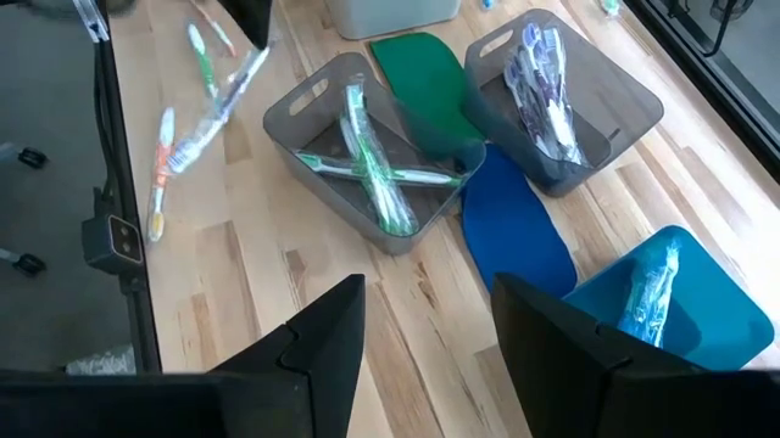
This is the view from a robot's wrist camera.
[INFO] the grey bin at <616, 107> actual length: 215 millimeters.
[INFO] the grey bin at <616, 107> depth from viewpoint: 465 millimeters.
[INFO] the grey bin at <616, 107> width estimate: 153 millimeters.
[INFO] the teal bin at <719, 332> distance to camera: 386 millimeters.
